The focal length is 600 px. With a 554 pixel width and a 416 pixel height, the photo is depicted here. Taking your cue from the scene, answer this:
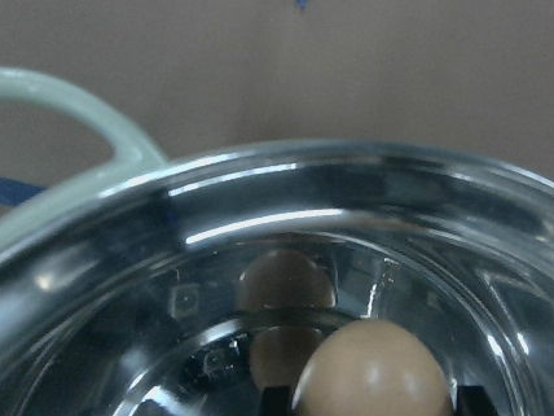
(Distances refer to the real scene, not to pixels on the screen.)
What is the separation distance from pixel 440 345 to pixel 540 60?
0.482 feet

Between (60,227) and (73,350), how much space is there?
85 mm

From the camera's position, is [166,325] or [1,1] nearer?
[166,325]

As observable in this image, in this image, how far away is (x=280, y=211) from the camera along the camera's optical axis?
134 millimetres

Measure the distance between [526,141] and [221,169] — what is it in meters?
0.20

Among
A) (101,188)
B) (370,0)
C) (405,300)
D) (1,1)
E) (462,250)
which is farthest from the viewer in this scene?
(370,0)

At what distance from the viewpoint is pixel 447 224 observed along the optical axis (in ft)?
0.48

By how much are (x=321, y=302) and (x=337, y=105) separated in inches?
3.55

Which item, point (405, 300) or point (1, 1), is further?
point (1, 1)

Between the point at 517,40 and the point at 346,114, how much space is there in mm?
90

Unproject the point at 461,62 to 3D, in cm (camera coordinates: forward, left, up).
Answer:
(26.7, -8.4, 6.6)

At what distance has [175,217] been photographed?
128mm

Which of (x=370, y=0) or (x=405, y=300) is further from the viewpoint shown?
(x=370, y=0)

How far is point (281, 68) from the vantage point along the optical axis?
254mm

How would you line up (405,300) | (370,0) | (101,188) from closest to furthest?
(101,188)
(405,300)
(370,0)

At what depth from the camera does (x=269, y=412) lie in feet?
0.47

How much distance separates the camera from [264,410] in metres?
0.14

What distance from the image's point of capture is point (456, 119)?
267 mm

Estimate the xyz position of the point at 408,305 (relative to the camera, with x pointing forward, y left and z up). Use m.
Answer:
(0.206, -0.046, -0.034)

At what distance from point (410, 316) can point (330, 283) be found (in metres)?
0.03

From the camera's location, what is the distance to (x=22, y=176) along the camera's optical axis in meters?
0.24

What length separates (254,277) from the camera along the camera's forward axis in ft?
0.68

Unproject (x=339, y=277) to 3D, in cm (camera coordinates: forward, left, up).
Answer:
(20.7, -2.2, -2.4)
